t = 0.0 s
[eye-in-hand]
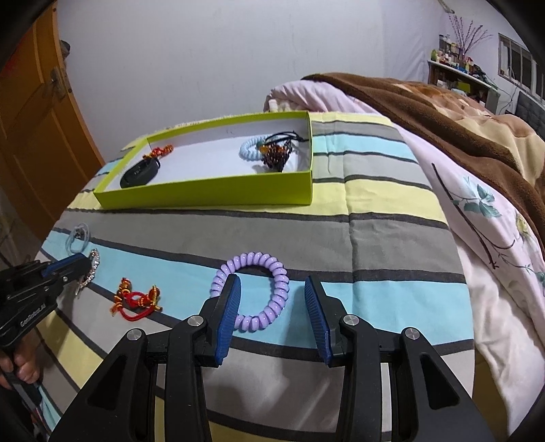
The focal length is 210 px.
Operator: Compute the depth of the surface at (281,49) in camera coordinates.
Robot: Around 91.0cm.
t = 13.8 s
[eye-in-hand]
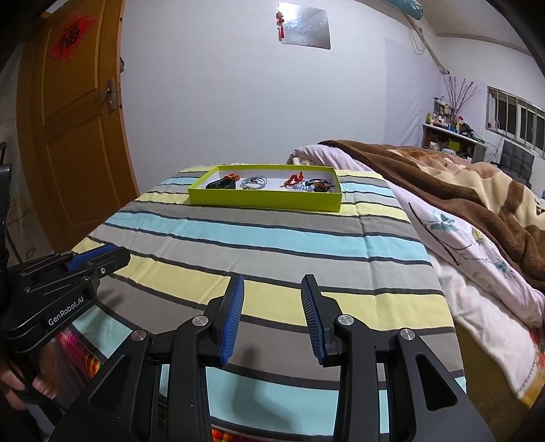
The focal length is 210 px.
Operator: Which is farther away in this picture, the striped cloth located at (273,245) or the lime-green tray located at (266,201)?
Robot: The lime-green tray.
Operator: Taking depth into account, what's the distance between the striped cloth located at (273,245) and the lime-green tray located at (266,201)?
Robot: Around 10.3cm.
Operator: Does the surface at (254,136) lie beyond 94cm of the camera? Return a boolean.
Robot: True
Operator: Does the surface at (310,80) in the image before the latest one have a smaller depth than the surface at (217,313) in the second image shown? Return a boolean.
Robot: False
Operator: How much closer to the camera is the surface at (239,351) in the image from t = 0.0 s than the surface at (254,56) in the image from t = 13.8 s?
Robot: 93.0cm.
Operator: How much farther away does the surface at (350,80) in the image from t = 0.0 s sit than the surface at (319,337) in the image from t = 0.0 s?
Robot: Around 38.4cm.
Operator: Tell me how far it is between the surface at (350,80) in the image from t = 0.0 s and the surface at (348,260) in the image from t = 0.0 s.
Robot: Around 58.7cm.
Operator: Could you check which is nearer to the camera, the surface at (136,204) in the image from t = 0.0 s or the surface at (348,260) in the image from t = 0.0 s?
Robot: The surface at (348,260) in the image from t = 0.0 s.
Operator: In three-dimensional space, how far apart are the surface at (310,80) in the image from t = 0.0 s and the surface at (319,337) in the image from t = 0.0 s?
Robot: Around 69.2cm.
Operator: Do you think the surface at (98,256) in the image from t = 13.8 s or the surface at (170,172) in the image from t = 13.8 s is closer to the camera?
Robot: The surface at (98,256) in the image from t = 13.8 s.
